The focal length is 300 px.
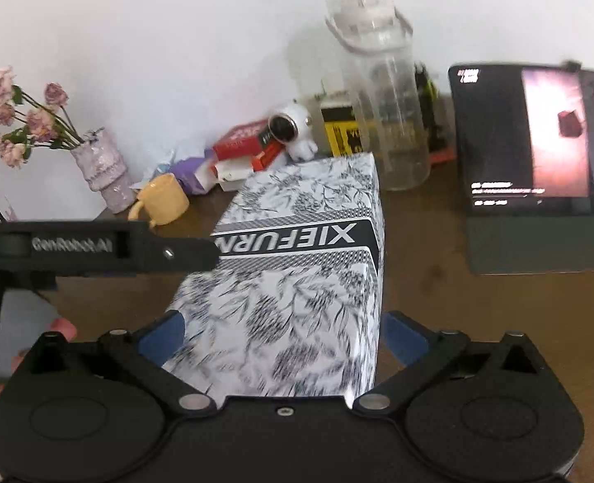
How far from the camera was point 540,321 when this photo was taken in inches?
6.92

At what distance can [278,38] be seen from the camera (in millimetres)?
487

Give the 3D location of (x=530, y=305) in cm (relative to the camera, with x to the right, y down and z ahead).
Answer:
(18.6, 5.0, 18.9)

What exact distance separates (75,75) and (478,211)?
99.8cm

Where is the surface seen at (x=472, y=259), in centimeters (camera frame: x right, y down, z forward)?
(15.6, 1.6, 24.2)

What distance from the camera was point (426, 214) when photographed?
0.301 m

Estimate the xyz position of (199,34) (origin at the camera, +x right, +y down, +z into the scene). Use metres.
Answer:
(-0.197, -0.430, 0.509)

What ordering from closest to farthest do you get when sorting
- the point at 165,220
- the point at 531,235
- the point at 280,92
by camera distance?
the point at 531,235 → the point at 165,220 → the point at 280,92

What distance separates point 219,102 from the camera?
62.0 centimetres

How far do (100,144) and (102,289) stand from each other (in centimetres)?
34.3

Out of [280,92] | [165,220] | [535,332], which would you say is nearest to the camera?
[535,332]

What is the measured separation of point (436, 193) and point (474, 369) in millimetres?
284

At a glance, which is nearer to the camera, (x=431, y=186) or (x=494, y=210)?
(x=494, y=210)

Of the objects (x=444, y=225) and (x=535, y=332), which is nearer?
(x=535, y=332)

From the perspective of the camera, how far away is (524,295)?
0.645ft

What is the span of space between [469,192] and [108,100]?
84.5 centimetres

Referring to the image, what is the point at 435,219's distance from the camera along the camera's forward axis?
292mm

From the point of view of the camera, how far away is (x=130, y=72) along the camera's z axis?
0.603 meters

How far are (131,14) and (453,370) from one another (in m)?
0.819

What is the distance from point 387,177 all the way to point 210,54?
467 mm

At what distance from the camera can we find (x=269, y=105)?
59.3 centimetres

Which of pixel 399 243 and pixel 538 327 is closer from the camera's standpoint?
pixel 538 327

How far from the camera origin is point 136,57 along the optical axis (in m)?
0.572
